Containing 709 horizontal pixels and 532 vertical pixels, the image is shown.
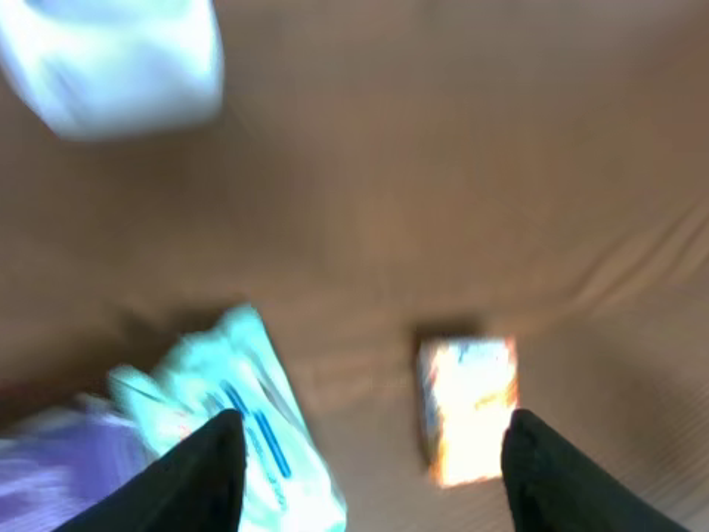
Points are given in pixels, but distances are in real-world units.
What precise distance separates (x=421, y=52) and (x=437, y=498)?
11.77 inches

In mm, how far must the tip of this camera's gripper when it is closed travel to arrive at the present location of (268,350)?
149

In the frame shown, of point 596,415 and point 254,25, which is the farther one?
point 596,415

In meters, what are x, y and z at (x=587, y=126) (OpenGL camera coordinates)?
(0.195, 0.117, -0.393)

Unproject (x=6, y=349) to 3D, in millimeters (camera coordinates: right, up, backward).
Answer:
(-156, -38, -220)

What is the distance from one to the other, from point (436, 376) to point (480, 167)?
160 mm

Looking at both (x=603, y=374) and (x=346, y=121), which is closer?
(x=346, y=121)

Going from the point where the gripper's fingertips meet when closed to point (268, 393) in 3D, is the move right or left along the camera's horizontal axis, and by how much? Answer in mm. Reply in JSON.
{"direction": "left", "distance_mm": 43}

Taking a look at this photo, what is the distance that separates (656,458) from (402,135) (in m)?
0.301

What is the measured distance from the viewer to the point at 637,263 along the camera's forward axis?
1.245ft

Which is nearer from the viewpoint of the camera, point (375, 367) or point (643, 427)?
point (375, 367)

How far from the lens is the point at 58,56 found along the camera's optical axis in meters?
0.201

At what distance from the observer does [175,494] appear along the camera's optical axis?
0.068 m

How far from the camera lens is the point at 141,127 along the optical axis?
0.862ft

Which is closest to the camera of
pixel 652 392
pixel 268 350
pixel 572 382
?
pixel 268 350

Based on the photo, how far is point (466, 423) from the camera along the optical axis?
0.847ft

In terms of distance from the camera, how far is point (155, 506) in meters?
0.063

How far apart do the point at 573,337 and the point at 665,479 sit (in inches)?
5.06

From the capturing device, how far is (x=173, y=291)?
25.1 centimetres

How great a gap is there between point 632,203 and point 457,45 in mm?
197

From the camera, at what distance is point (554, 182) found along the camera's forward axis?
365mm

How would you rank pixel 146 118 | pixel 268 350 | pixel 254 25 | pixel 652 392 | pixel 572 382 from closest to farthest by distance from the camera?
pixel 268 350 → pixel 146 118 → pixel 254 25 → pixel 572 382 → pixel 652 392

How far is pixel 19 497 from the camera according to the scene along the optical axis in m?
0.165

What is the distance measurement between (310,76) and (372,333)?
0.168 m

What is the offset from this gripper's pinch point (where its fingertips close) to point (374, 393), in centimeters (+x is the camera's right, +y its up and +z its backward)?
(0.9, -4.0, -18.2)

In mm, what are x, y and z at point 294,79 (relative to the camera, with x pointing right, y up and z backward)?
(-37, 118, -304)

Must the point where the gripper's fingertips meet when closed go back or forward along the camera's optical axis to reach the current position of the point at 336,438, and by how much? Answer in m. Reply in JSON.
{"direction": "forward", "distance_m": 0.168}
